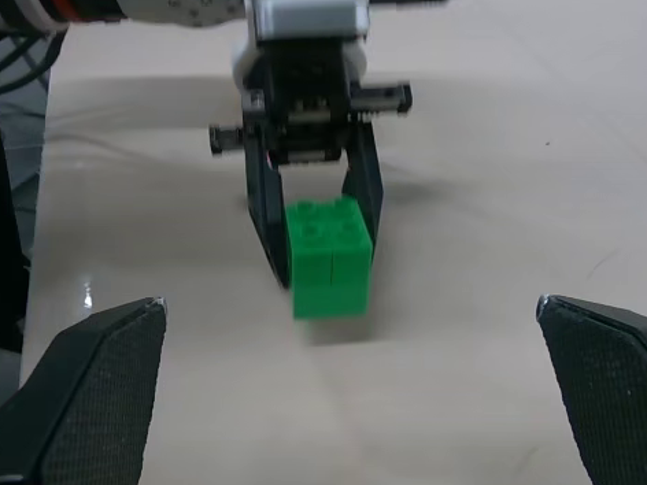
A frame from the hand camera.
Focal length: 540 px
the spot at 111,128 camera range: 0.353 meters
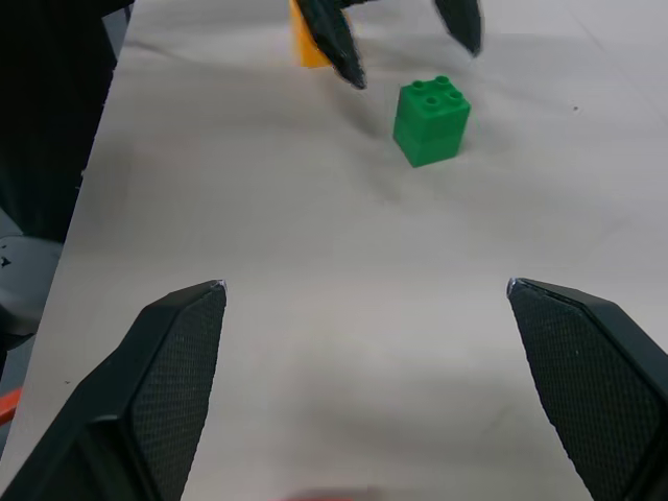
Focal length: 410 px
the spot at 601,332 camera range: 0.069 meters
